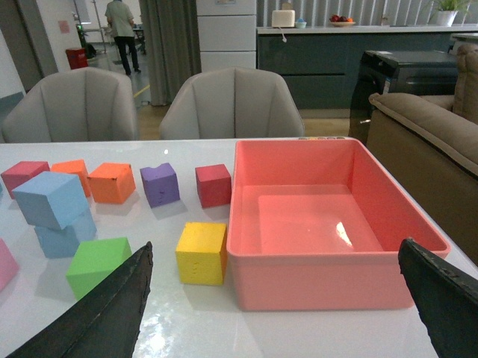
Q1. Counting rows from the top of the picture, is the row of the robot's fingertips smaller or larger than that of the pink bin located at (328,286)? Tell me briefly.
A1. The row number is smaller for the robot's fingertips.

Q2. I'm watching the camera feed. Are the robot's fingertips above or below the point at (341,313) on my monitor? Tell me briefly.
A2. The robot's fingertips appear above the point at (341,313) in the photo.

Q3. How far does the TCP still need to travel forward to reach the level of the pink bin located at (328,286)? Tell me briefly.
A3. 16.2 cm from the fingertips.

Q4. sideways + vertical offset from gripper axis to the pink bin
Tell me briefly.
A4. About 9.6 cm to the right and 20.8 cm down.

